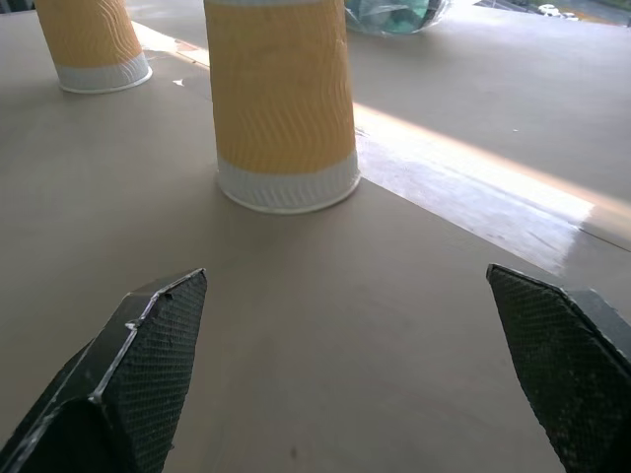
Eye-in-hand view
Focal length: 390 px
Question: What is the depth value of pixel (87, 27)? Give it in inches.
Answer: Approximately 10.8 inches.

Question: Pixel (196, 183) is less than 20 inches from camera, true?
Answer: yes

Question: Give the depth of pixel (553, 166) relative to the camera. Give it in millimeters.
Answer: About 227 millimeters from the camera.

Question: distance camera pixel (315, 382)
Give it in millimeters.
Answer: 126 millimeters or so.

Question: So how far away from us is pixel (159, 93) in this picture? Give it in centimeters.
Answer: Around 31.7 centimeters.

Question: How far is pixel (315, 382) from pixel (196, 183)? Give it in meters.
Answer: About 0.135 meters.

